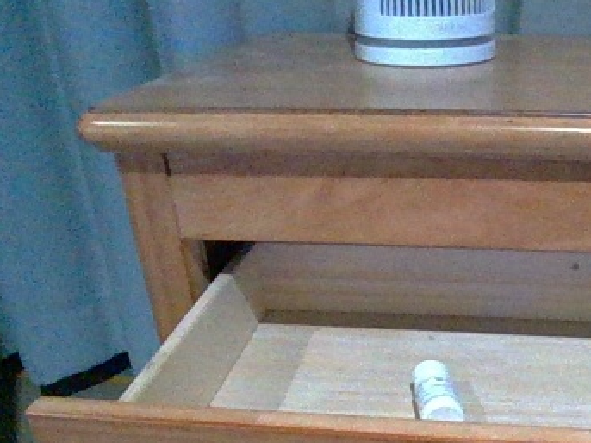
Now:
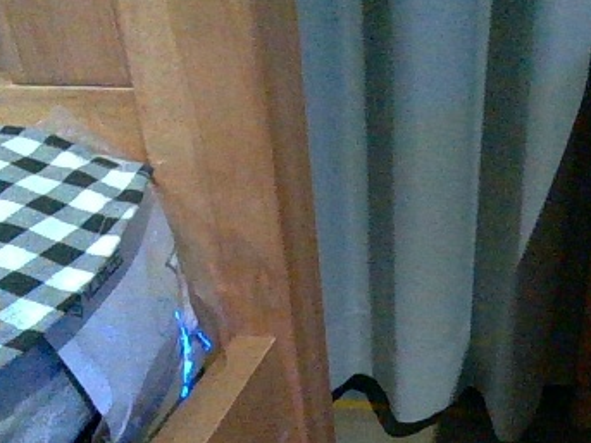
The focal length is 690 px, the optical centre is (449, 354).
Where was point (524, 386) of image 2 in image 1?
hidden
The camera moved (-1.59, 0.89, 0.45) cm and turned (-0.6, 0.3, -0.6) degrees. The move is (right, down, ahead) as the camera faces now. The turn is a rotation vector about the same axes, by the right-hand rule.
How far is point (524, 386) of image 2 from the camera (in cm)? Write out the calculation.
Match in image 1: hidden, so can't triangulate
Estimated depth: about 86.5 cm
